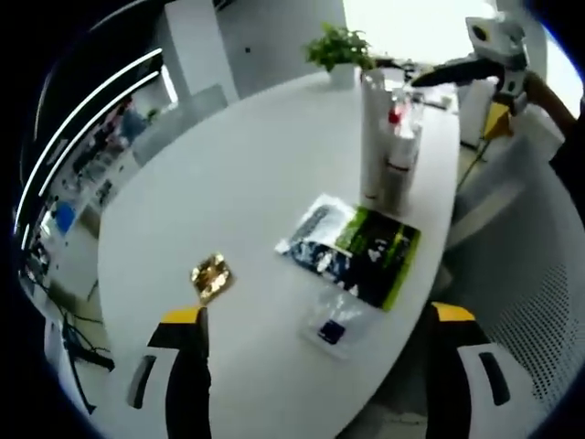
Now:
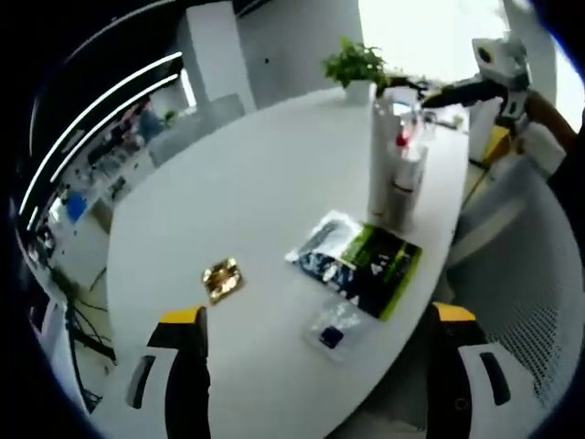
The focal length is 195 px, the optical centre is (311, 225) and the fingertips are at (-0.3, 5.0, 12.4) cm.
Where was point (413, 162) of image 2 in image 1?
[407, 139]
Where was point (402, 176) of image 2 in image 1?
[397, 154]
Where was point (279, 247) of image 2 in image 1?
[268, 238]
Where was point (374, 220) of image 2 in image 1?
[368, 204]
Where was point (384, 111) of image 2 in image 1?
[376, 86]
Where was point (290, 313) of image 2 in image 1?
[284, 309]
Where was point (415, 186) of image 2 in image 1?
[411, 164]
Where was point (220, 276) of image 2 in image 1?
[209, 274]
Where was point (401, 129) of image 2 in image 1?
[393, 105]
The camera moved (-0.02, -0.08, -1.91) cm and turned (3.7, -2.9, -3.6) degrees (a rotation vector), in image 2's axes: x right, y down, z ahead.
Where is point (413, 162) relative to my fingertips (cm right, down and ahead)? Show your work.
In image 1: (407, 139)
Lens distortion: too large to triangulate
Estimated depth ≈ 19.0 cm
Right of the camera ≈ 11.5 cm
Down from the camera ≈ -7.1 cm
Offset = (right, down, depth) - fingertips = (11.5, -7.1, 19.0) - (-0.3, 5.0, 12.4) = (11.8, -12.1, 6.6) cm
Between the fingers? no
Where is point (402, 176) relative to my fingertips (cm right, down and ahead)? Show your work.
In image 1: (397, 154)
Lens distortion: too large to triangulate
Estimated depth ≈ 20.7 cm
Right of the camera ≈ 10.8 cm
Down from the camera ≈ -5.8 cm
Offset = (right, down, depth) - fingertips = (10.8, -5.8, 20.7) - (-0.3, 5.0, 12.4) = (11.1, -10.8, 8.3) cm
Between the fingers? no
